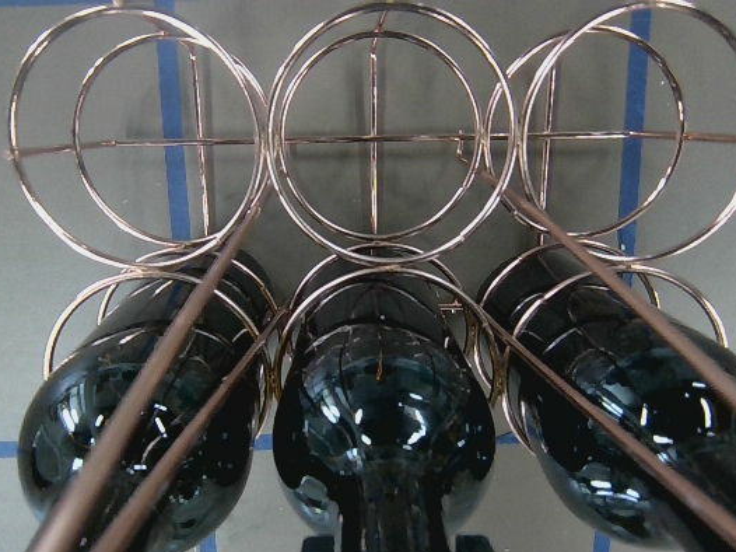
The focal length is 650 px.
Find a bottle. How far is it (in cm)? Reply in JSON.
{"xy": [385, 433], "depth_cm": 17.3}
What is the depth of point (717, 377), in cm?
16.8
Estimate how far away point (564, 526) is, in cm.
39.2
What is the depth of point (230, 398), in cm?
19.9
